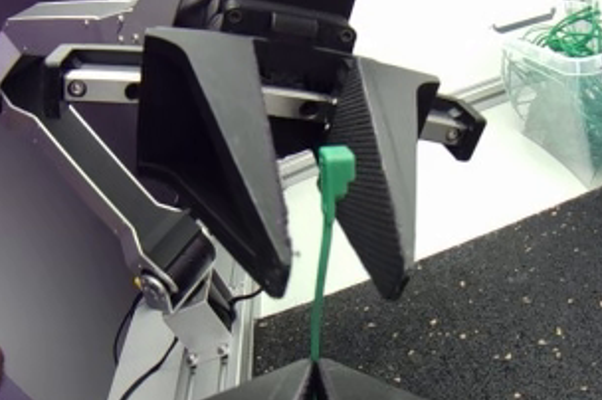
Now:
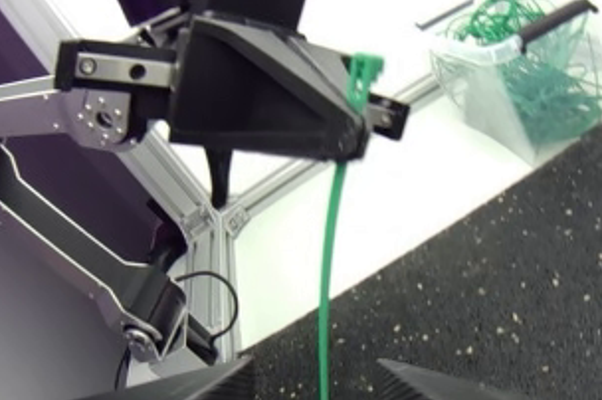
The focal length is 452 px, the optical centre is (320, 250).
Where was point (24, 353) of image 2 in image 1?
[23, 285]
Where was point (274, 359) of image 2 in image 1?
[295, 331]
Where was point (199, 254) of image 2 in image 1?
hidden
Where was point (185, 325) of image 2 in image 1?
[208, 281]
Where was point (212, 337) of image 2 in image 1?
[234, 299]
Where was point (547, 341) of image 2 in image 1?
[588, 361]
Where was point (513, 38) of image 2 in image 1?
[599, 55]
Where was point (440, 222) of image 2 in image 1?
[489, 225]
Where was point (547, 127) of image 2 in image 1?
out of view
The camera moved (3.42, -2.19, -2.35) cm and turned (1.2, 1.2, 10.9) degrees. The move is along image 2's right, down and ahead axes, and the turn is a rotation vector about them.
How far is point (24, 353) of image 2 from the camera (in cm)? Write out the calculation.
Match in image 1: (23, 285)
Lens distortion: too large to triangulate
Estimated depth ≈ 145.8 cm
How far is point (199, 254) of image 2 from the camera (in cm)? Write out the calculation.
Match in image 1: hidden, so can't triangulate
Estimated depth ≈ 75.7 cm
